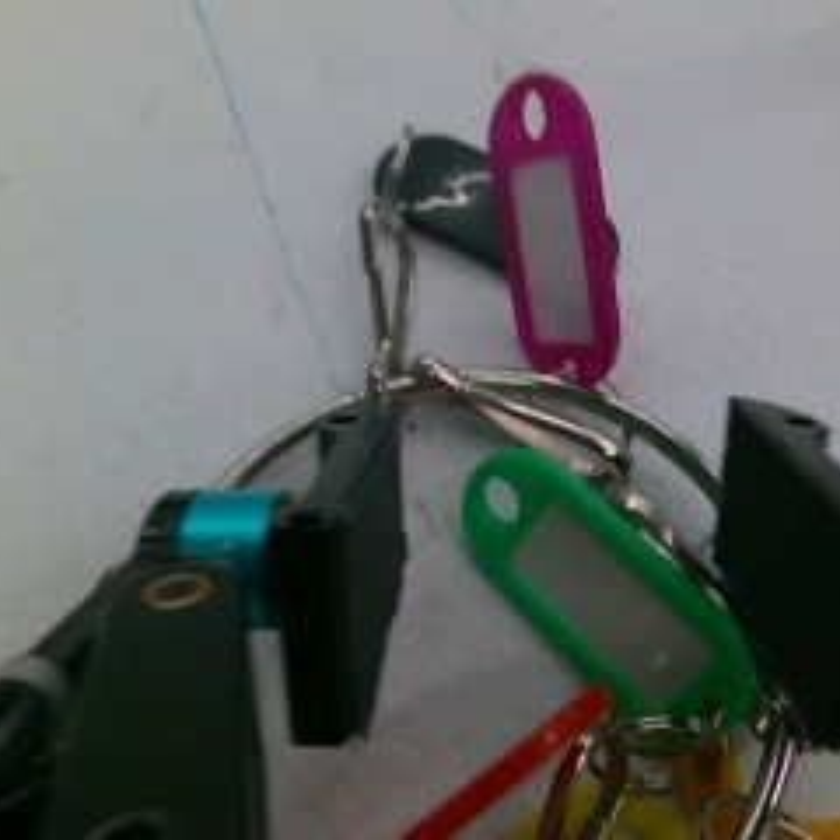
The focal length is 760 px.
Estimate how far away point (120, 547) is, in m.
0.11
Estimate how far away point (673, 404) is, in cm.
12.8
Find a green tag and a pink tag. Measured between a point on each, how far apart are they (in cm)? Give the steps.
Green tag: at (607, 596), depth ≈ 10.1 cm
Pink tag: at (544, 148), depth ≈ 11.3 cm
Offset in the image plane ≈ 6.4 cm
Depth offset = 11.3 − 10.1 = 1.2 cm
Distance = √(offset in the image plane² + depth offset²) = √(6.4² + 1.2²) = 6.5 cm
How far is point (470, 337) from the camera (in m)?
0.13
